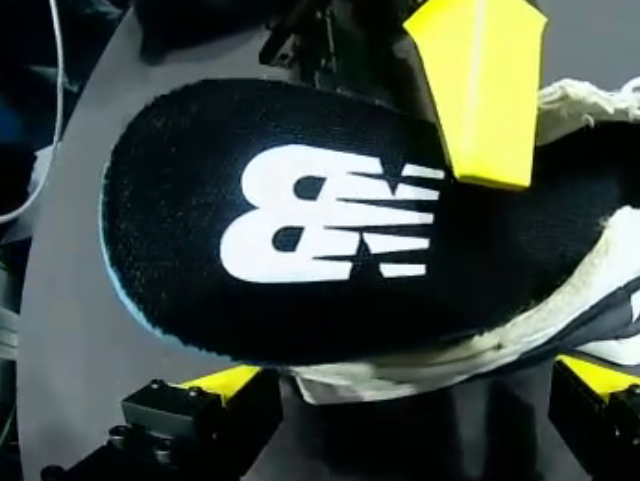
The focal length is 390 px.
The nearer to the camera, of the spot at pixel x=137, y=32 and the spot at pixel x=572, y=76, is the spot at pixel x=572, y=76.
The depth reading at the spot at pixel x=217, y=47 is 30 cm.
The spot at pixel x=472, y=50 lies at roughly 6 cm from the camera.
